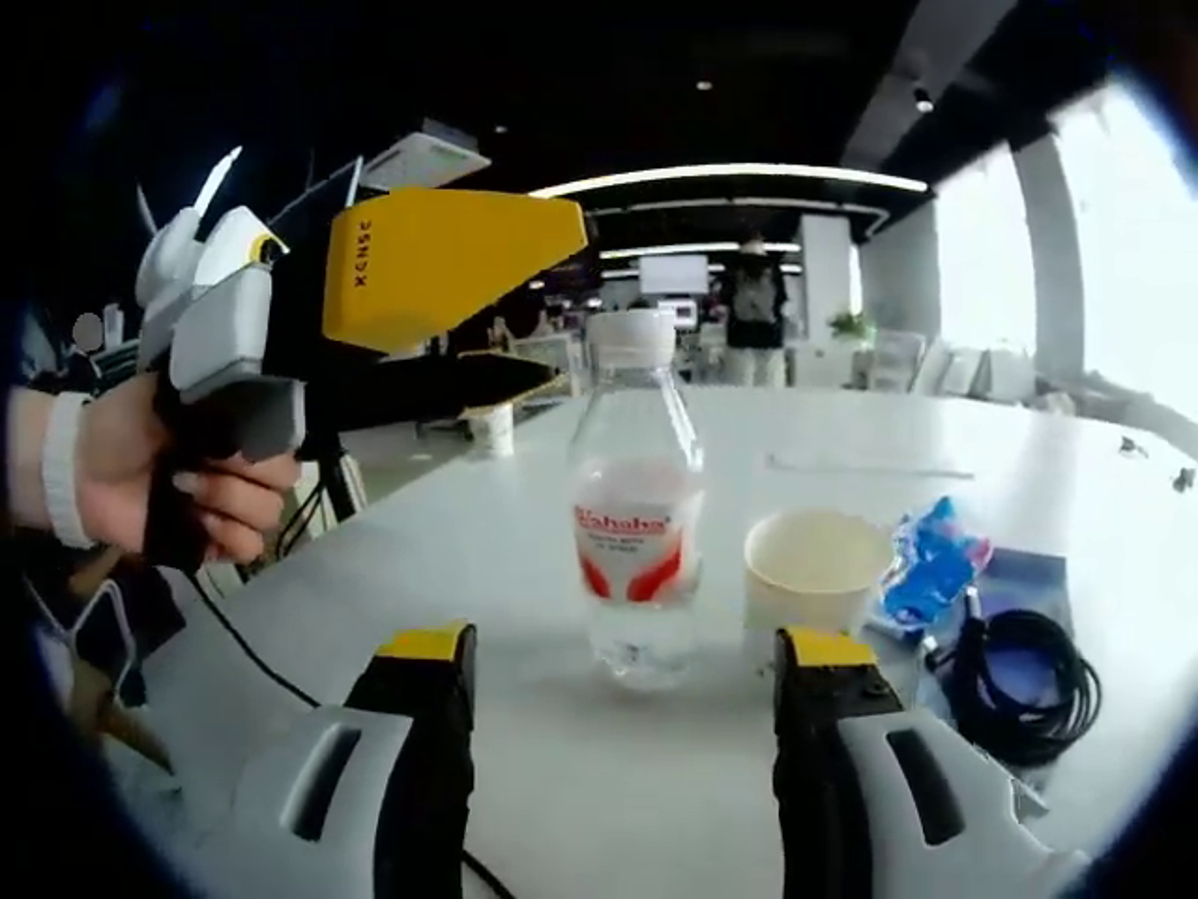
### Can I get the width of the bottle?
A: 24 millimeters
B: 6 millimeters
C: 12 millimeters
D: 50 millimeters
D

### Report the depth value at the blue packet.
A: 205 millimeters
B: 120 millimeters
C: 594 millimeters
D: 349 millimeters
A

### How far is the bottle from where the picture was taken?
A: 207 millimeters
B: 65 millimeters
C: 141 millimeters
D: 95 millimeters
C

